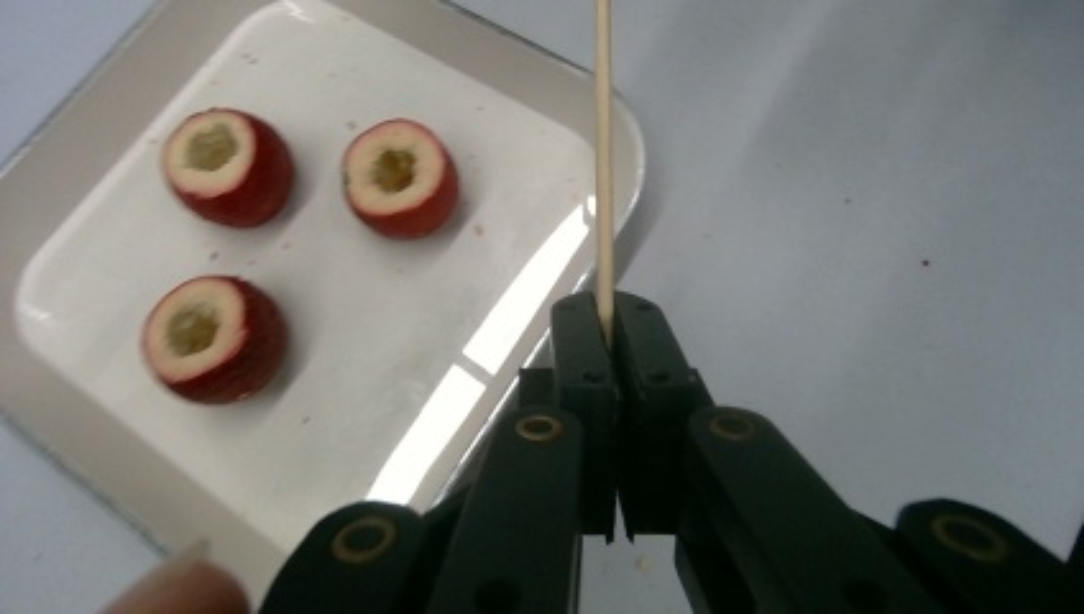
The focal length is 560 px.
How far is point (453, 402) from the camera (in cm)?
14.1
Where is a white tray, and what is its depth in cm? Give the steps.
Position in the image: (415, 313)
Endpoints: (74, 103), (501, 395)
Span in the image = √((501 - 74)² + (395 - 103)²) = 517 px
Actual span ≈ 14.5 cm
Depth = focal length × actual span / span in the image = 560 × 14.5 / 517 = 15.7 cm
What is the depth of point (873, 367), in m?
0.139
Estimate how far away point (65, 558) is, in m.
0.140
